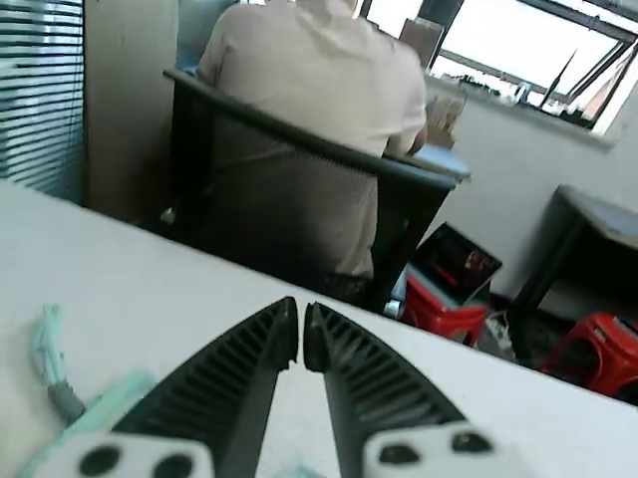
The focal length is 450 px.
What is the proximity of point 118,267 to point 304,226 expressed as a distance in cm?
36.3

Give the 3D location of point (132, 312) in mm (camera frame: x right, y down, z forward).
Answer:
(-186, 82, 466)

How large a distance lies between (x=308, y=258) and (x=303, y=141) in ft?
0.76

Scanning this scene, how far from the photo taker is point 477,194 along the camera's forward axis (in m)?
2.11

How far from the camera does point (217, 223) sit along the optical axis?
2.854ft

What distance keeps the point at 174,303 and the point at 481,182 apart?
1.86 m

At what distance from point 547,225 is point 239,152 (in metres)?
1.79

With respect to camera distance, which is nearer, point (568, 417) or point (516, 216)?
point (568, 417)

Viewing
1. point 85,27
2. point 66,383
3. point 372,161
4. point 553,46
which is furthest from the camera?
point 553,46

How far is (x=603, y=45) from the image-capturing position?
1918 millimetres

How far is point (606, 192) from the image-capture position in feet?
6.58

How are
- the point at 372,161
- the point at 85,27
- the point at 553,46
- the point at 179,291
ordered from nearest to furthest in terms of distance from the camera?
1. the point at 179,291
2. the point at 372,161
3. the point at 85,27
4. the point at 553,46

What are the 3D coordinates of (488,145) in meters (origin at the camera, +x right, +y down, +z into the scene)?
(0.781, -0.384, 2.020)

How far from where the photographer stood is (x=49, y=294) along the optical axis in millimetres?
450

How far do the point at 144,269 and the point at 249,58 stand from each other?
0.42 meters

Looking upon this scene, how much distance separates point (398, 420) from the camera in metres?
0.09

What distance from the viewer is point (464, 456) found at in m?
0.07

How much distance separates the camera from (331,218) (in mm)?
800

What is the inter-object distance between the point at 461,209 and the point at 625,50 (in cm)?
93.5

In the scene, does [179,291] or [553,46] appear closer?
[179,291]

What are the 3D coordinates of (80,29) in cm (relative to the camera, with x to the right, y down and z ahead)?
(-51.9, -45.2, 101.1)

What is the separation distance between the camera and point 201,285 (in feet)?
1.78

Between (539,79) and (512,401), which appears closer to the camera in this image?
(512,401)
